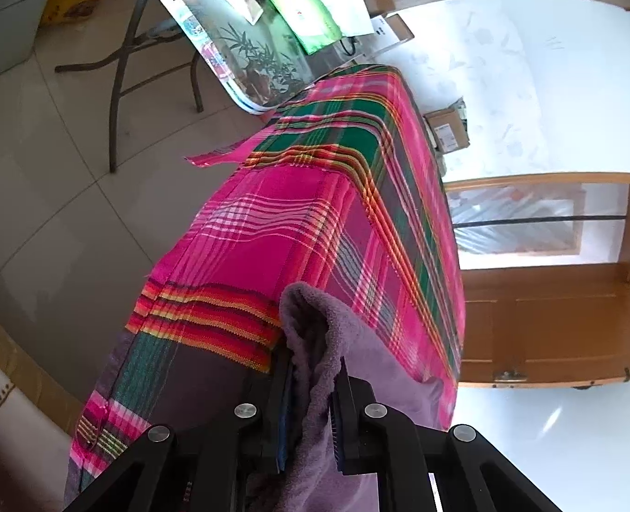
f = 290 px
Find the distance between the spot at pixel (405, 329) and the pink plaid cloth located at (316, 221). Roughly is fine. About 176 mm.
What is the Euclidean distance between the spot at pixel (318, 385) and the spot at pixel (232, 392)? Roughly is fine. About 34 mm.
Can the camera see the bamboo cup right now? No.
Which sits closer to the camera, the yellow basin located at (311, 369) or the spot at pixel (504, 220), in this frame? There isn't a yellow basin in this view.
